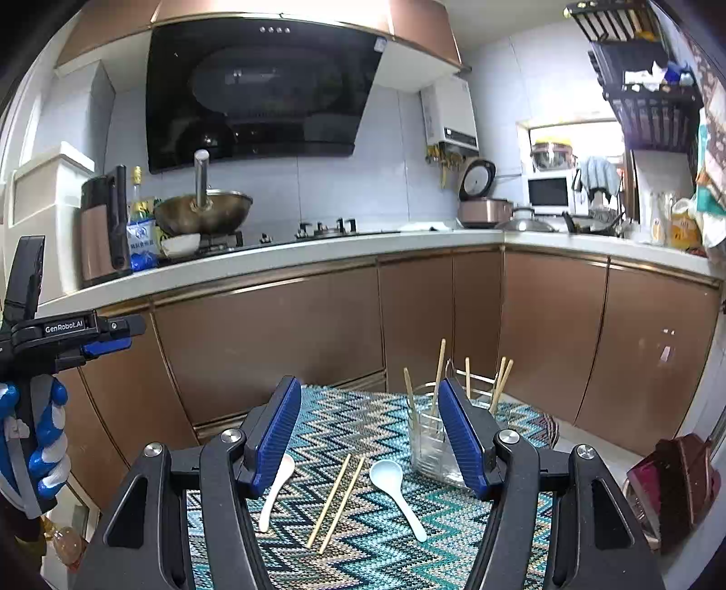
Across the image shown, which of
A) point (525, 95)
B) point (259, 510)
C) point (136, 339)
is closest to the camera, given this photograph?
point (259, 510)

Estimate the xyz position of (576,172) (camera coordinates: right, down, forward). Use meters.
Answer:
(0.885, -0.587, 0.847)

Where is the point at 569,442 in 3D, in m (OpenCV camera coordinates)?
(0.808, 0.539, 0.821)

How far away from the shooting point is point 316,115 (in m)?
0.898

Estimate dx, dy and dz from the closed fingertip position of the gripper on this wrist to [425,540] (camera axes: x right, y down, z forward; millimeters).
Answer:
(70, 256, 129)

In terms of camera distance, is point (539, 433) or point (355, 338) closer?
point (539, 433)

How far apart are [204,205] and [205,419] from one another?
1.750 ft

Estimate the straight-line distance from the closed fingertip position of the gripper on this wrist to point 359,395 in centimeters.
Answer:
50.2

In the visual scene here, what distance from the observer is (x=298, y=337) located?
65.6 centimetres

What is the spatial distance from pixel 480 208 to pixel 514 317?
2.132ft

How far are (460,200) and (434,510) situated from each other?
1559 millimetres

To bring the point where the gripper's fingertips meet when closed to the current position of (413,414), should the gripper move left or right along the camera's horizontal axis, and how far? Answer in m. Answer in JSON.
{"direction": "right", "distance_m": 0.058}

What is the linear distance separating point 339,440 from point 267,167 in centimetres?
106.6

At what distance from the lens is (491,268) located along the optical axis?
0.993 metres

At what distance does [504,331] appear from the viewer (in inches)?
42.72

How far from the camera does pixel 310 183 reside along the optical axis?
1.127 meters

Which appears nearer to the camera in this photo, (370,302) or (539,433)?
(539,433)

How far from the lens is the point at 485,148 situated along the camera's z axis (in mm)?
1457

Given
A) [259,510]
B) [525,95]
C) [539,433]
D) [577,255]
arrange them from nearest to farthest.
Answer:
[259,510]
[539,433]
[577,255]
[525,95]

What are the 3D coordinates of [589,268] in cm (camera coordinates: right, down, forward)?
(72.9, -13.6, 71.1)

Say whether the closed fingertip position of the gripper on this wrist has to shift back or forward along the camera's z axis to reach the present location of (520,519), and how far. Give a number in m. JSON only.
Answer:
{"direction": "back", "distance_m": 0.082}

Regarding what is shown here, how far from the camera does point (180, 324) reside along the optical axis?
0.501m

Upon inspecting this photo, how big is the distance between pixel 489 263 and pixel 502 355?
418 mm

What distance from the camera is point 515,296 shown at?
100.9cm

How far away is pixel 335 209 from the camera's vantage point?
1.214 metres

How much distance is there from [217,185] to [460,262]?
3.211ft

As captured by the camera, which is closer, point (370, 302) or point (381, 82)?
point (370, 302)
